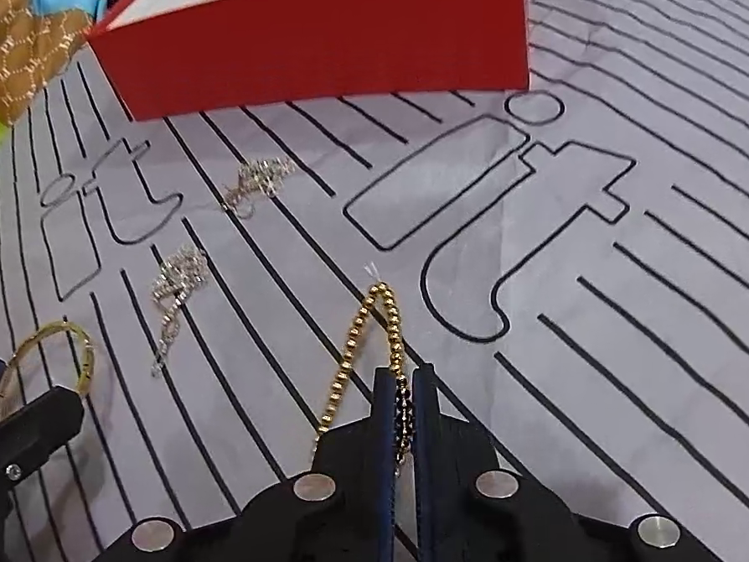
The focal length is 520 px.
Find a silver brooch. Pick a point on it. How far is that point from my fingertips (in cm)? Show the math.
Where the fingertips would meet: at (409, 400), depth: about 12.9 cm
Silver brooch: at (260, 179), depth: about 22.0 cm
Forward = object depth - fingertip depth = 22.0 - 12.9 = 9.1 cm
Right of the fingertips: about -6.5 cm
Down from the fingertips: about -7.0 cm
Straight-line distance = sqrt(forward^2 + right^2 + down^2) = sqrt(9.1^2 + (-6.5)^2 + (-7.0)^2) = 13.2 cm
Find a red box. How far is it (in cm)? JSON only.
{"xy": [381, 16], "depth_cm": 20.0}
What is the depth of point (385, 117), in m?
0.23
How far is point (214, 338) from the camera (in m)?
0.18
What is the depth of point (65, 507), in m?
0.15
